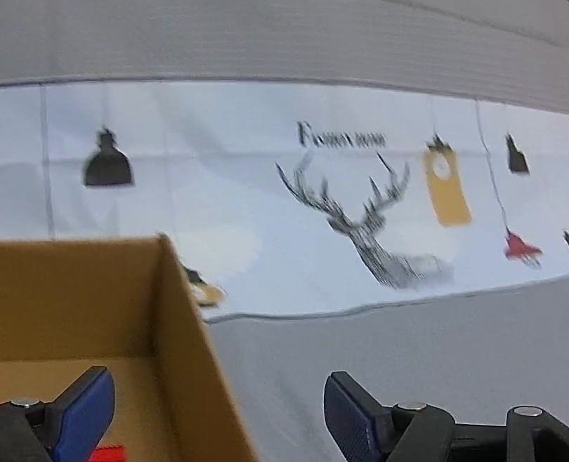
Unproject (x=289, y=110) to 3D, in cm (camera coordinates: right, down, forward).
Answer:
(0.8, -14.6, 62.9)

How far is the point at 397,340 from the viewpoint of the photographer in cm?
48.4

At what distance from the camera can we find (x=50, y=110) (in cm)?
51.5

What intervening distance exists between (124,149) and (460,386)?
419mm

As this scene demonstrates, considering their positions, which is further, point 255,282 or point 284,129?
point 284,129

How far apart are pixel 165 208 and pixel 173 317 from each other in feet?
0.899

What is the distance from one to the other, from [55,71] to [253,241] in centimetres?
28.9

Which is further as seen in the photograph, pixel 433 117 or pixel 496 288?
pixel 433 117

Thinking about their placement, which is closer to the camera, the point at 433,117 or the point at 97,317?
the point at 97,317

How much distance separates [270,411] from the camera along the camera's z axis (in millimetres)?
379

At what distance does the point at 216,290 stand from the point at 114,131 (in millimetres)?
209

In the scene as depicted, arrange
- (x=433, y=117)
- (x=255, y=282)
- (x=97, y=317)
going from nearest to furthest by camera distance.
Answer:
(x=97, y=317), (x=255, y=282), (x=433, y=117)

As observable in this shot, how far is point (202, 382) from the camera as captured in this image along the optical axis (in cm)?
25.5

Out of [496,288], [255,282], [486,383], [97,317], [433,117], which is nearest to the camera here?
[97,317]

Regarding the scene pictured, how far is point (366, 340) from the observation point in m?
0.478

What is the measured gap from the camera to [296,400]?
1.291ft

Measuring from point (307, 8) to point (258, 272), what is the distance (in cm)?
33.9

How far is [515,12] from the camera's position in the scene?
789 millimetres

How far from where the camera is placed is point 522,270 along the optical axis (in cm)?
65.8

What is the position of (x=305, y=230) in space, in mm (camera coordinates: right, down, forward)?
(24, -1, 608)

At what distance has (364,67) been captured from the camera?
670mm

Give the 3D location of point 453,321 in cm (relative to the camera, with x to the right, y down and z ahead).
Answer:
(17.9, 9.3, 52.7)

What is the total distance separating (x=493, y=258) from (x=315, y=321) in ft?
1.009
